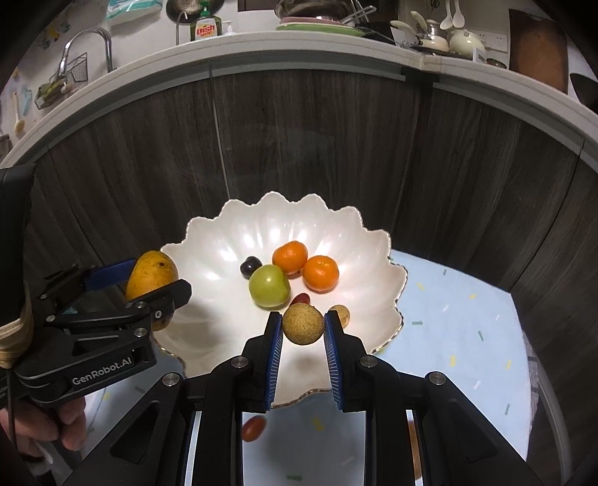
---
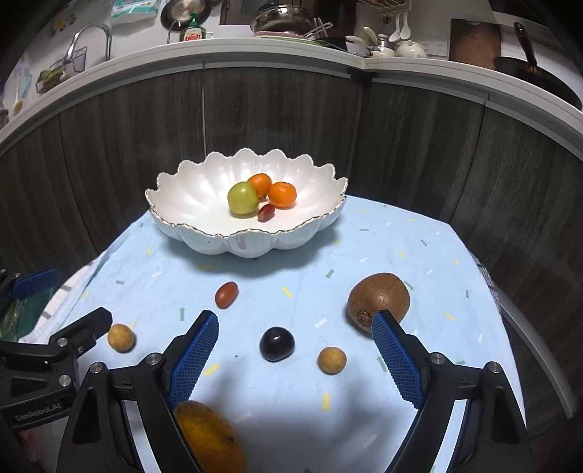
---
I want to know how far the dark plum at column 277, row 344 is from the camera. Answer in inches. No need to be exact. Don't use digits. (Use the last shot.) Six inches
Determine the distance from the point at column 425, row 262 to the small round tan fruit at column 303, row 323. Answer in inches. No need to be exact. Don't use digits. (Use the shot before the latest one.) Twelve inches
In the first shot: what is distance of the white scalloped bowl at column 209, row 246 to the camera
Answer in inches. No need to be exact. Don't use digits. Twelve inches
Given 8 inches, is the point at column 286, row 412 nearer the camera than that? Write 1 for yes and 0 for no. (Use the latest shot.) 1
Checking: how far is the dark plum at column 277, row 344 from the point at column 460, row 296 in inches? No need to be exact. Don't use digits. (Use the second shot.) Nine inches
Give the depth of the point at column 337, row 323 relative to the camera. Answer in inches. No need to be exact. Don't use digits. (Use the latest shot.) Eight inches
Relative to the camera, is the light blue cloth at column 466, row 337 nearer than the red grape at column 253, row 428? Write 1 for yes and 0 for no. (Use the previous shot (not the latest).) 0
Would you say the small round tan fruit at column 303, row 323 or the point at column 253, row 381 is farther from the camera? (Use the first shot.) The small round tan fruit at column 303, row 323
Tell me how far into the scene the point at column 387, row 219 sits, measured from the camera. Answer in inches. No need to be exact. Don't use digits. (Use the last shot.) Fourteen inches
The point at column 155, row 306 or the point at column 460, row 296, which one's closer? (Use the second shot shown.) The point at column 155, row 306
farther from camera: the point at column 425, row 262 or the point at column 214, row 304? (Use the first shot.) The point at column 425, row 262
